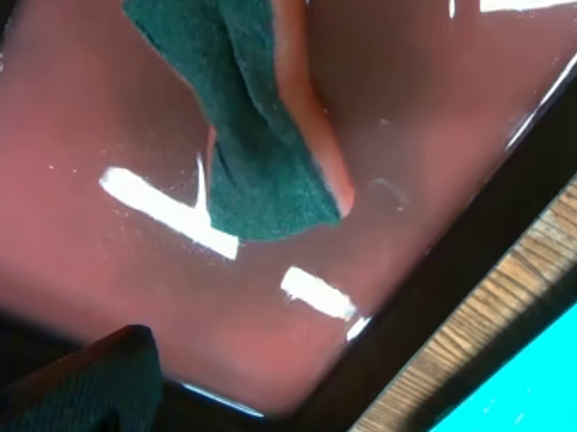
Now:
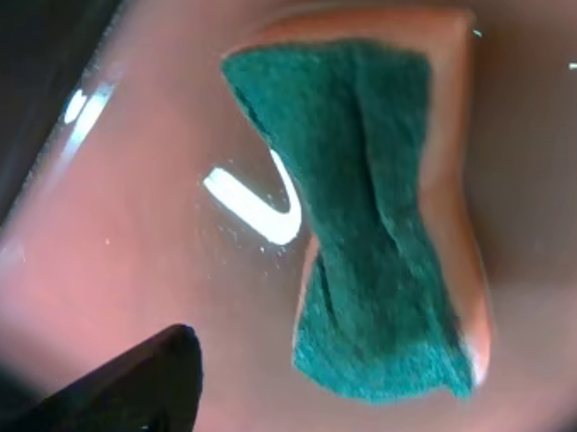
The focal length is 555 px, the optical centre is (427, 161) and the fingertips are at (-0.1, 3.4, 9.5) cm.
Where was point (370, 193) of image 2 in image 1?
[243, 84]
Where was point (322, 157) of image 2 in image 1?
[204, 60]
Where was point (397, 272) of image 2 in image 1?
[271, 142]
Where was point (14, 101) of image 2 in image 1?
out of view
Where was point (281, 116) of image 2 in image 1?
[171, 35]
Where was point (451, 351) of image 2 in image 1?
[321, 193]
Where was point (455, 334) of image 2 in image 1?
[321, 181]
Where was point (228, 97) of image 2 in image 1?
[131, 27]
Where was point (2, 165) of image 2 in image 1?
out of view
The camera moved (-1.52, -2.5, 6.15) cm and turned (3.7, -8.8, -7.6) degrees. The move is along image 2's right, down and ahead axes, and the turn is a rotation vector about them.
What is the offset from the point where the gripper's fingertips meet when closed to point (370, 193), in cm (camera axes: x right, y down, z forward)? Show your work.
Same point in image 1: (243, 84)
Lens distortion: small
Corrected for the turn = (243, 84) rotated by (-3.7, 8.8, 7.6) degrees = (343, 105)
Disparity in y = 105 - 193 = -88 px
Pixels from centre = 105 - 161 = -56 px
Depth = (focal length * move down - pixels from centre * move ahead) / disparity = (555 * (-2.5) - (-56) * 6.15) / (-88) = (-1387.5 - (-344.4)) / (-88) = -1043.1 / (-88) = 11.9 cm
Right of the camera = (x - centre x) * depth / focal length = (370 - 427) * 11.9 / 555 = -1.2 cm
Down from the camera = (y - centre y) * depth / focal length = (193 - 161) * 11.9 / 555 = 0.7 cm
From the fingertips = (right, down, depth) - fingertips = (-1.2, 0.7, 11.9) - (-0.1, 3.4, 9.5) = (-1.1, -2.7, 2.4) cm
Between the fingers? no
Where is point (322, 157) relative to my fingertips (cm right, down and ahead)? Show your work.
Same point in image 1: (204, 60)
Lens distortion: small
Corrected for the turn = (204, 60) rotated by (-3.7, 8.8, 7.6) degrees = (311, 79)
Disparity in y = 79 - 157 = -78 px
Pixels from centre = 79 - 161 = -82 px
Depth = (focal length * move down - pixels from centre * move ahead) / disparity = (555 * (-2.5) - (-82) * 6.15) / (-78) = (-1387.5 - (-504.3)) / (-78) = -883.2 / (-78) = 11.3 cm
Right of the camera = (x - centre x) * depth / focal length = (322 - 427) * 11.3 / 555 = -2.1 cm
Down from the camera = (y - centre y) * depth / focal length = (157 - 161) * 11.3 / 555 = -0.1 cm
From the fingertips = (right, down, depth) - fingertips = (-2.1, -0.1, 11.3) - (-0.1, 3.4, 9.5) = (-2.0, -3.5, 1.8) cm
Between the fingers? no
